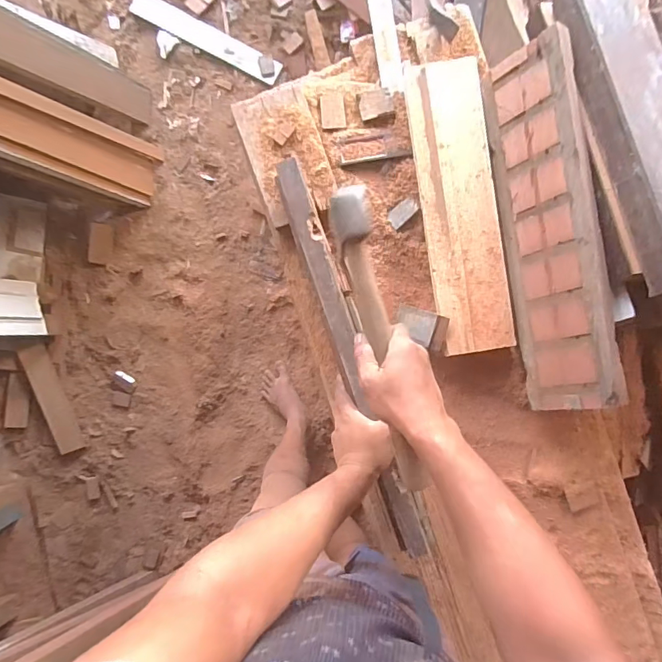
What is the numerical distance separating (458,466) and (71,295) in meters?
1.331

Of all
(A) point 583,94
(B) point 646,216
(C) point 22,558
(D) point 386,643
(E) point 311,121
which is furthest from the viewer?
(C) point 22,558

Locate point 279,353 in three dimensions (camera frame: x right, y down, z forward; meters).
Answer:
(-0.151, 0.073, 1.374)

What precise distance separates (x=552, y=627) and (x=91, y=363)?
1414mm

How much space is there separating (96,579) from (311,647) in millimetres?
1390

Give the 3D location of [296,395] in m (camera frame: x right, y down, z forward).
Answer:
(-0.099, 0.196, 1.329)

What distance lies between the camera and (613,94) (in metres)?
0.617

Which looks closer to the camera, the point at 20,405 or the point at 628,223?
the point at 628,223

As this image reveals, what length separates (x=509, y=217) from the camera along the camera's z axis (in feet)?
2.308

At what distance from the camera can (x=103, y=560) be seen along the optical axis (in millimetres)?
1392

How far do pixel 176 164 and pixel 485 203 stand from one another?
1.022m

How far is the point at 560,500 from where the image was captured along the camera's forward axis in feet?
2.232

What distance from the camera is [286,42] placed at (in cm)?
137.4

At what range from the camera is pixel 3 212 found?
1.385m

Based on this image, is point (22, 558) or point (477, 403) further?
point (22, 558)

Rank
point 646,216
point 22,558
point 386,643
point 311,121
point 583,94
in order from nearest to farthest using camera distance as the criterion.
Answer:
point 386,643 < point 646,216 < point 583,94 < point 311,121 < point 22,558

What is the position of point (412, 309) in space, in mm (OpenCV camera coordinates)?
(129, -31, 707)

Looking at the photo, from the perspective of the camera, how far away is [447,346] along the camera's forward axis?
0.690 metres

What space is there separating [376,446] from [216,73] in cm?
127.1

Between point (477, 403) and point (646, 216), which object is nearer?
point (646, 216)

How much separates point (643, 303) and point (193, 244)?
3.791 ft

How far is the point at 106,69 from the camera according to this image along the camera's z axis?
51.17 inches

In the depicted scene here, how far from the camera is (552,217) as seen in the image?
0.650m
